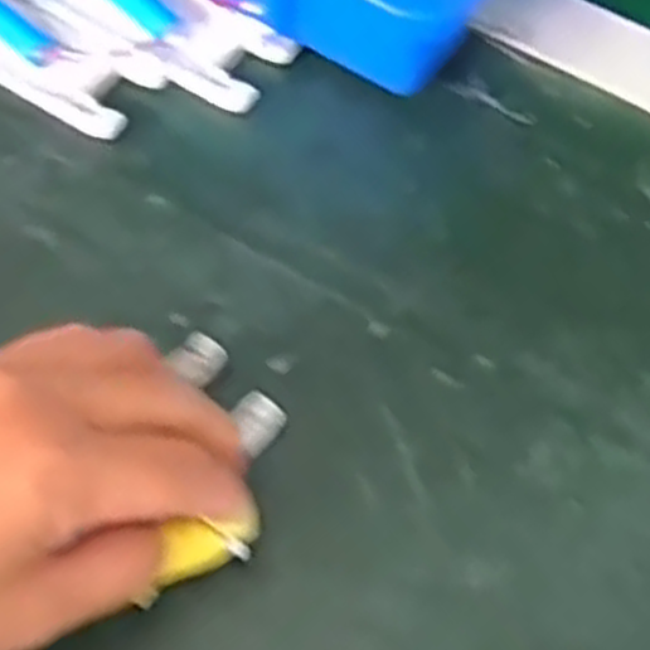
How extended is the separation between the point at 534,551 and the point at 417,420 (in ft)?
0.192

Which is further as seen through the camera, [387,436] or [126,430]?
[387,436]

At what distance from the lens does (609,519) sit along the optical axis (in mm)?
343

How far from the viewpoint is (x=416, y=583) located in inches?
13.18

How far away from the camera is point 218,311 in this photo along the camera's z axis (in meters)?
0.372

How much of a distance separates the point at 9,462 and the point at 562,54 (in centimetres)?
28.0

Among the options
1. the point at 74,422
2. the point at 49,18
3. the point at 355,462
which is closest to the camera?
the point at 74,422

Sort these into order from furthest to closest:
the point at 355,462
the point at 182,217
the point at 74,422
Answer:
the point at 182,217, the point at 355,462, the point at 74,422

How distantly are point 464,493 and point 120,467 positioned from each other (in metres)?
0.121

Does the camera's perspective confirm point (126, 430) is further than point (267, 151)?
No

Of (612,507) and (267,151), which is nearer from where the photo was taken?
(612,507)

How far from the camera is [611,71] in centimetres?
41.4

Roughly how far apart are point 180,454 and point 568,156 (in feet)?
0.655

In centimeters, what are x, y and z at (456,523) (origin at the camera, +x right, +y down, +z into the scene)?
(4.4, 6.6, 34.1)

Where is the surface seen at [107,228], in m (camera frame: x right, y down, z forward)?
(-0.081, -0.037, 0.386)

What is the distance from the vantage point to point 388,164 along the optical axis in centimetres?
39.5

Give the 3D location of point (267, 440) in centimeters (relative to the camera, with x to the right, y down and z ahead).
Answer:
(-1.9, 3.8, 35.0)

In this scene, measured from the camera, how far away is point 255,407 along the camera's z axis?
0.345 m

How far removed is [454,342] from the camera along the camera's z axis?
36.7 cm

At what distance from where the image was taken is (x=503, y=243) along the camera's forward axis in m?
0.380

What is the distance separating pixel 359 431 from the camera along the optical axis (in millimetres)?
353

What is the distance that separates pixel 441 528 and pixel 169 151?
17.6 centimetres

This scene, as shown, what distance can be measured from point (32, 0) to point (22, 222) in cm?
10.2
